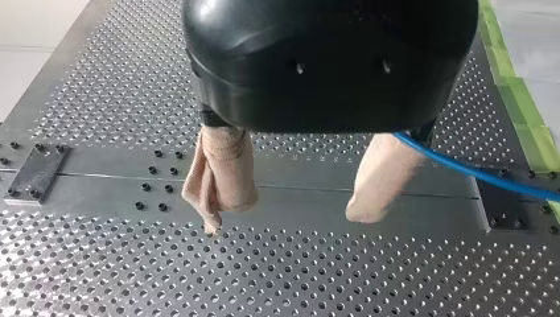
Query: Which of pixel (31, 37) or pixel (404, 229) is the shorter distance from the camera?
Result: Pixel (404, 229).
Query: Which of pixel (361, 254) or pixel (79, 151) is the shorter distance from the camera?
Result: Pixel (361, 254).
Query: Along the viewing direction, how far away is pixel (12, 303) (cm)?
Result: 44.5 centimeters.
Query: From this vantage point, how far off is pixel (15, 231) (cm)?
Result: 50.0 centimeters.
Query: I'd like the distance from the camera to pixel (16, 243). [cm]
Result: 49.0 centimeters.
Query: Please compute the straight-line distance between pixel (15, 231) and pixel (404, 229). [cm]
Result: 48.7 centimeters.
